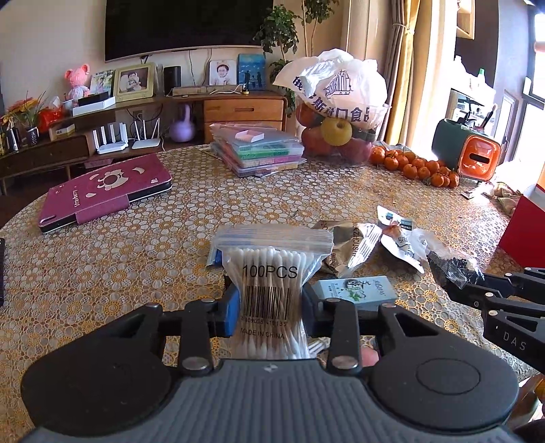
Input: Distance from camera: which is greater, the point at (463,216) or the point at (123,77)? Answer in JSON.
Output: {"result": "point at (123,77)"}
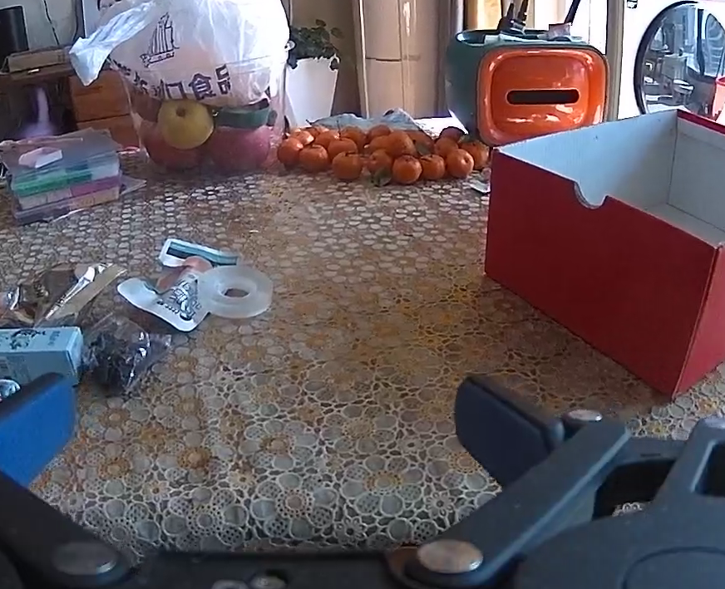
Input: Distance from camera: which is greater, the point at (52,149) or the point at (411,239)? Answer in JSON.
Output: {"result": "point at (52,149)"}
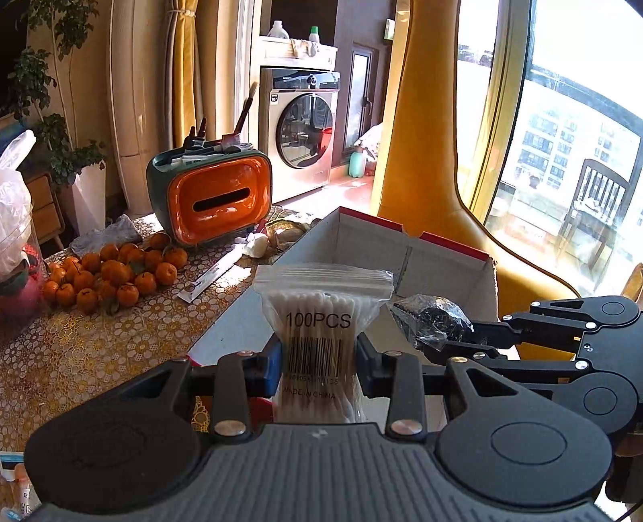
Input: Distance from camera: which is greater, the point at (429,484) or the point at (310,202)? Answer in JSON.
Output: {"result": "point at (310,202)"}
